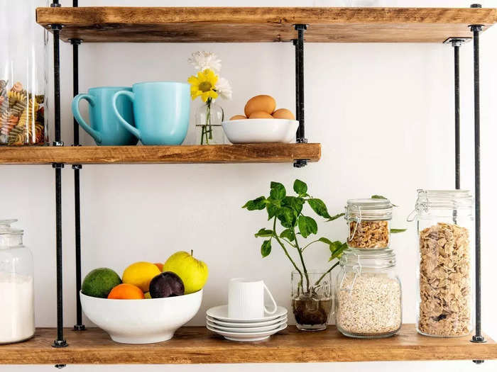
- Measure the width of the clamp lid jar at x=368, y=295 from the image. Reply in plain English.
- Width-wise, the clamp lid jar at x=368, y=295 comes in at 11 centimetres.
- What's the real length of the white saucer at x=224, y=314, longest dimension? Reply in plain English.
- Lengthwise, the white saucer at x=224, y=314 comes in at around 13 centimetres.
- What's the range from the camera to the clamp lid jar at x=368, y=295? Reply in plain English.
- The z-distance from the camera to the clamp lid jar at x=368, y=295 is 147 centimetres.
